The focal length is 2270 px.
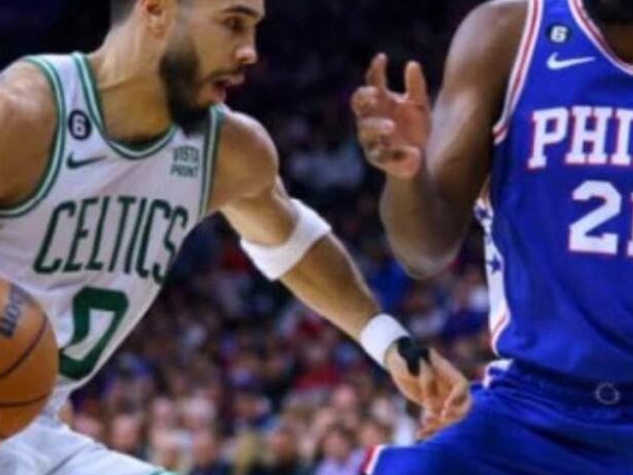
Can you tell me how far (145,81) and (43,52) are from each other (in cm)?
1535

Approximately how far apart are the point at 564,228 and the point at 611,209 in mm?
110

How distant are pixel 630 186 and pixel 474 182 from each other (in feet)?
1.16

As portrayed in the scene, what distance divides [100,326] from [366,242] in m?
10.00

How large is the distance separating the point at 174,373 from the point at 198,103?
9.23 metres

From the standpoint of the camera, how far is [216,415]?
13393 mm

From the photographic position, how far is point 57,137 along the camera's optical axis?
5021 millimetres

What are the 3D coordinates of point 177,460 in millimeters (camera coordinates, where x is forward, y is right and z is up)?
(12187, -746, -1192)

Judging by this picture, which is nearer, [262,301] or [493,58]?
[493,58]

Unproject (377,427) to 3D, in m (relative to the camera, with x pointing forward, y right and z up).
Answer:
(11.69, 0.31, -0.98)

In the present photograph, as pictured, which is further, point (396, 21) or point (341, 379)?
point (396, 21)

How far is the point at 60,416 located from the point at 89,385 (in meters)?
9.85

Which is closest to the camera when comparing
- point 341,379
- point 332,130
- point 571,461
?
point 571,461

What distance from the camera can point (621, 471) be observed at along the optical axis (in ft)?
16.0

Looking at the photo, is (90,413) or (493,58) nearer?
(493,58)

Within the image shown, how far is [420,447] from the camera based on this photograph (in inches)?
197

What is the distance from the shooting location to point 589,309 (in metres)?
4.94

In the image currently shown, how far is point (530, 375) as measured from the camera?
502cm

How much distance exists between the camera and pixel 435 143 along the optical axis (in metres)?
5.07

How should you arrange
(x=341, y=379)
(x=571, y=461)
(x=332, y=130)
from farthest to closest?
(x=332, y=130), (x=341, y=379), (x=571, y=461)

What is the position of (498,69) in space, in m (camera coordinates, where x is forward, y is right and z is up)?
(5.11, 0.41, 0.38)

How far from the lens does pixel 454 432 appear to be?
5011 mm

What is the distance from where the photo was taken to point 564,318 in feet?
16.3
